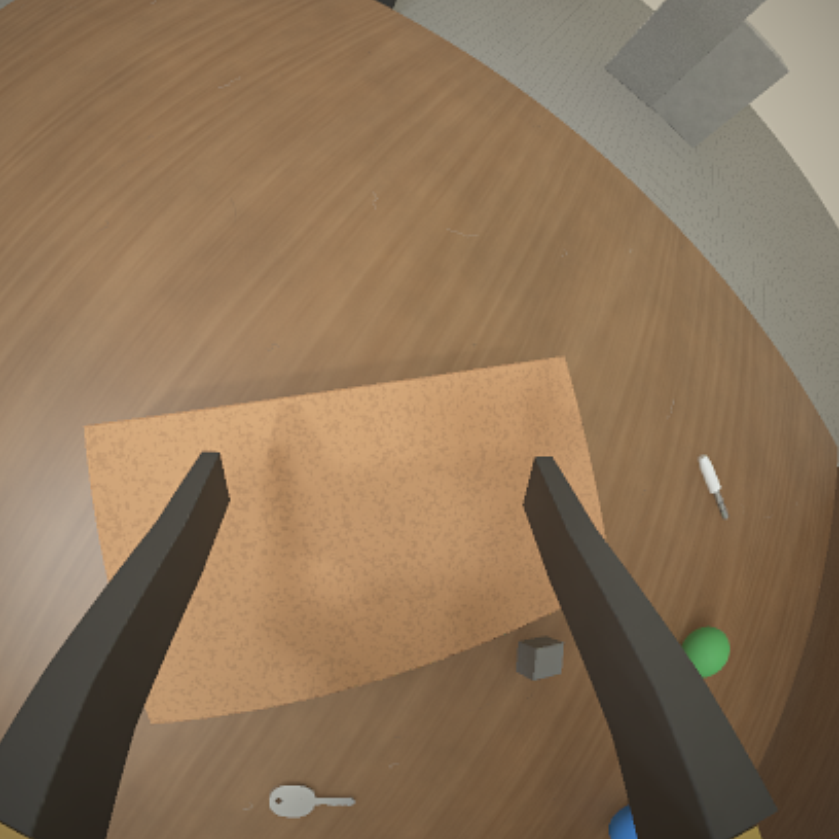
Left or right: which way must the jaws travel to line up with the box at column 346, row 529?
Left
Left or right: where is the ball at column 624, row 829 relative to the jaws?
Right
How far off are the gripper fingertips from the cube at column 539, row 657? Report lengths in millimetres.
Approximately 167 millimetres
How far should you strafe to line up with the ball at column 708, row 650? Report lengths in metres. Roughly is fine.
Right by 0.23 metres
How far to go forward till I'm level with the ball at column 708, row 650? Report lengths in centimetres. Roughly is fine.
Approximately 2 centimetres
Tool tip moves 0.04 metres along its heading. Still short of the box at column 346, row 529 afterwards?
Nope
